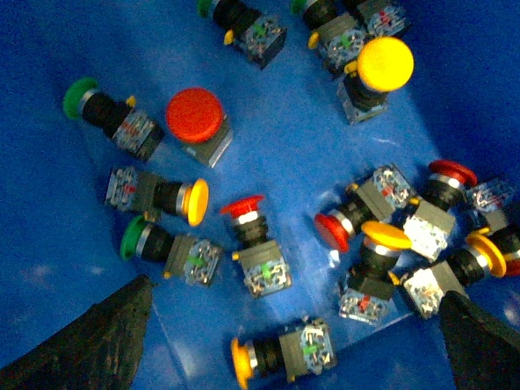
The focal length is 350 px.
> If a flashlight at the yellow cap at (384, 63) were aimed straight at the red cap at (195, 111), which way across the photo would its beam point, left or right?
Left
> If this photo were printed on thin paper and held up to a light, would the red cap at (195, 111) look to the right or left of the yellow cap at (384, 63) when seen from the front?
Left
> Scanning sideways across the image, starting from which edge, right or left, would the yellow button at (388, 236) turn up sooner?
Right
